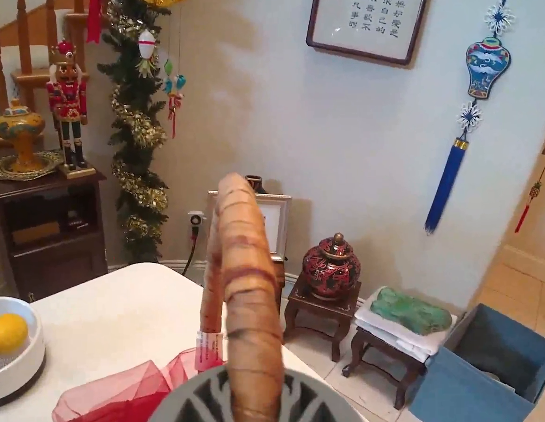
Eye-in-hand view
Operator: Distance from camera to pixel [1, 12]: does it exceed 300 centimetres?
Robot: No
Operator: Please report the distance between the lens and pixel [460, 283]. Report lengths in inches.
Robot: 54.5
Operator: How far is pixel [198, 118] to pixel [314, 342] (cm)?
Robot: 102.5
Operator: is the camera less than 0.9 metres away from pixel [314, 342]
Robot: No
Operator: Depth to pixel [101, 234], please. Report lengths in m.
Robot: 1.237
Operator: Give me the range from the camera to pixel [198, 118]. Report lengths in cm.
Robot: 151.8
